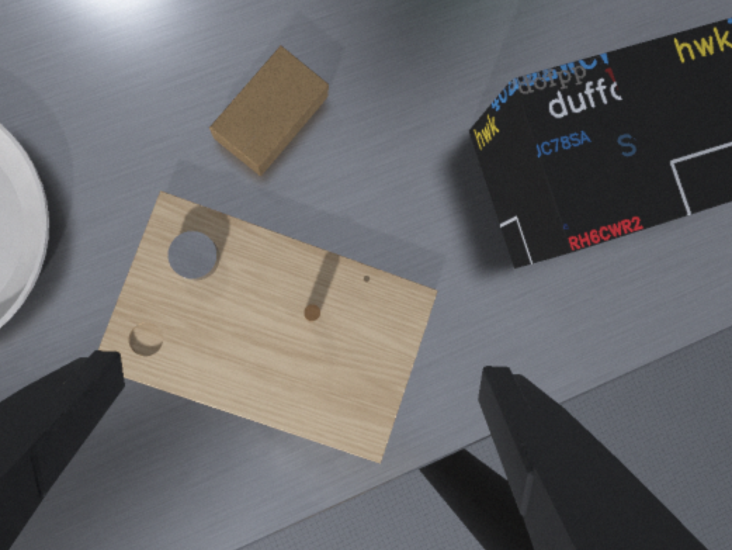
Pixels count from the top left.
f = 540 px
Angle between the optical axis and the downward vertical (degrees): 9
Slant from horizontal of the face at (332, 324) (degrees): 0
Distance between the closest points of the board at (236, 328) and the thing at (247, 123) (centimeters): 3.4
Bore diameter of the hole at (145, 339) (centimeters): 2.0
